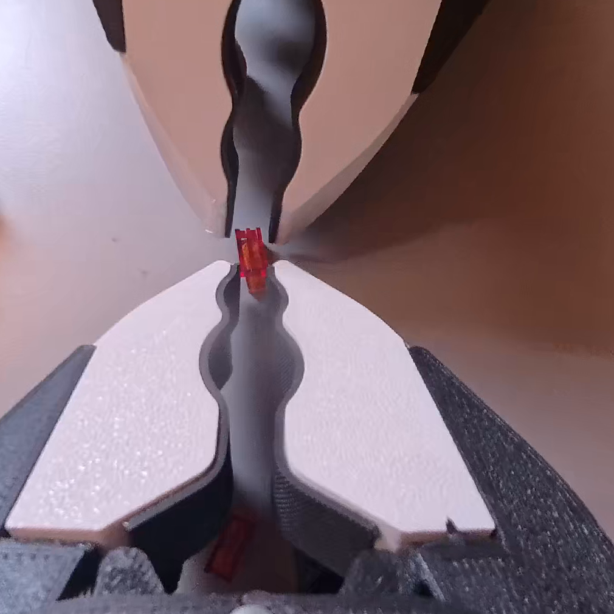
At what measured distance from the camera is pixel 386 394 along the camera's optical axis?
0.09m

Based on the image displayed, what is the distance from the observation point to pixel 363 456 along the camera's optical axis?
75mm

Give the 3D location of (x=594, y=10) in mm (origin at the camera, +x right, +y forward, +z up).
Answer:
(101, 188, 107)

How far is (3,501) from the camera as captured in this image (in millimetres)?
63

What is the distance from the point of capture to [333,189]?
130 millimetres

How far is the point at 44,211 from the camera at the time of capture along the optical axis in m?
0.15

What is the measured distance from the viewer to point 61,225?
14.6cm

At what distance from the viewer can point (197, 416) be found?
7.9cm

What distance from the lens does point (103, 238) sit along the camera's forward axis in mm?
148

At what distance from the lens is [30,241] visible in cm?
14.4
